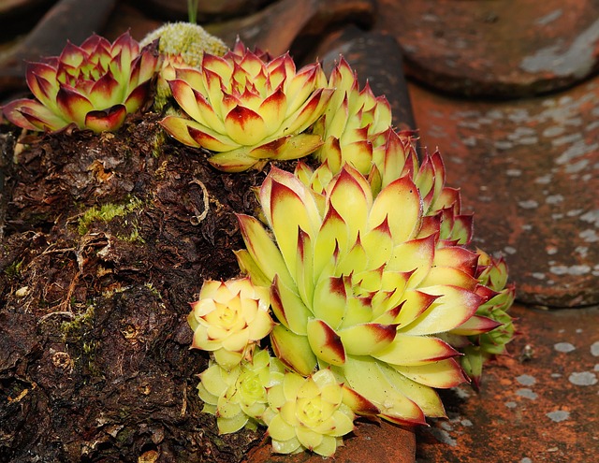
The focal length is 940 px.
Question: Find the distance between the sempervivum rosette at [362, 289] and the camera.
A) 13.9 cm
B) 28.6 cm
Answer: B)

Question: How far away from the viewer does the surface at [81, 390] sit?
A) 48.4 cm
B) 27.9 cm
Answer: B)

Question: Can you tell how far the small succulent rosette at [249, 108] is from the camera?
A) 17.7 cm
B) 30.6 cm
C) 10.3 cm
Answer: B)

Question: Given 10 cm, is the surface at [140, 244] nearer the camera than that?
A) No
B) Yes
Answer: A)

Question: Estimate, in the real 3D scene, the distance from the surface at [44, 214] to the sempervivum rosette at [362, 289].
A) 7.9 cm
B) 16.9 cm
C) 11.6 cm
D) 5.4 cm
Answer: C)

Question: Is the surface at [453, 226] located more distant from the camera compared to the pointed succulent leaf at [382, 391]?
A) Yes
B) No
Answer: A)

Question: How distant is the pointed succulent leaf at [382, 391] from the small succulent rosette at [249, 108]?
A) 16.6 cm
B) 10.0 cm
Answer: B)

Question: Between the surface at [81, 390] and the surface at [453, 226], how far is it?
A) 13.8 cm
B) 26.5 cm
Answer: A)

